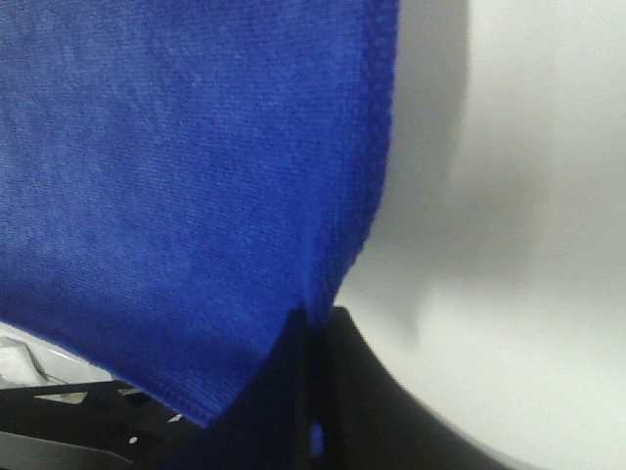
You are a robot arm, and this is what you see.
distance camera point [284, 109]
13.5 cm
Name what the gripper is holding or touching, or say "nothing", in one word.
Cloth
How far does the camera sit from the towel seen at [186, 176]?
16.0 cm
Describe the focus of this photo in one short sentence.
The photo is somewhat soft, with the dark parts at the bottom looking blurry.
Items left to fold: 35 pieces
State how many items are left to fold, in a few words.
35 pieces
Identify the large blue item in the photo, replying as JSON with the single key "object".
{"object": "cloth"}
